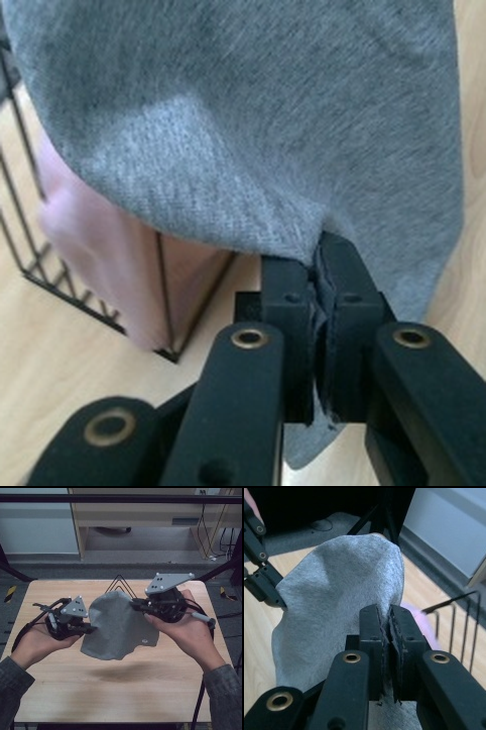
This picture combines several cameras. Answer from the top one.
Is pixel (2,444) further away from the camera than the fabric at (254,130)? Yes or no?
Yes.

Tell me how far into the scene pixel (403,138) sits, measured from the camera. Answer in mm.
126mm.

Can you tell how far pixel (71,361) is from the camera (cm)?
33.8cm.

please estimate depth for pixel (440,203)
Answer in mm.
150mm.

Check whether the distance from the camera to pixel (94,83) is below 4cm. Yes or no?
No.

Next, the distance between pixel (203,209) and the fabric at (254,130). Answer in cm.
2.3cm.

